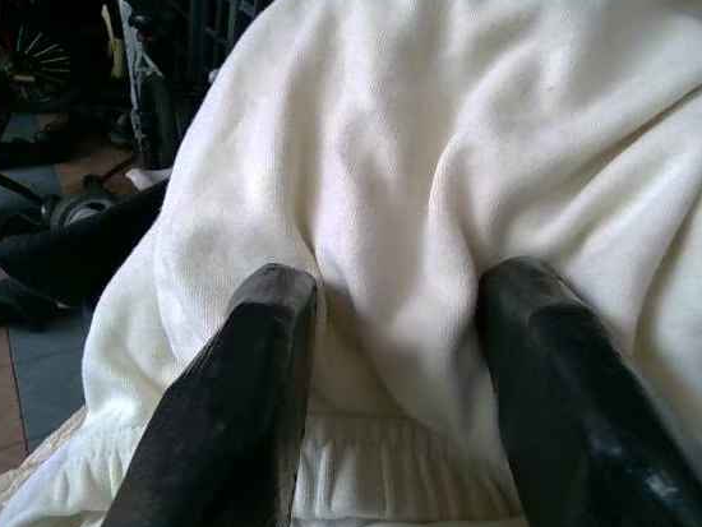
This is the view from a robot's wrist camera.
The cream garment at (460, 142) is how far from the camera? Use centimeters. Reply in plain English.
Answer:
Approximately 10.1 centimetres.
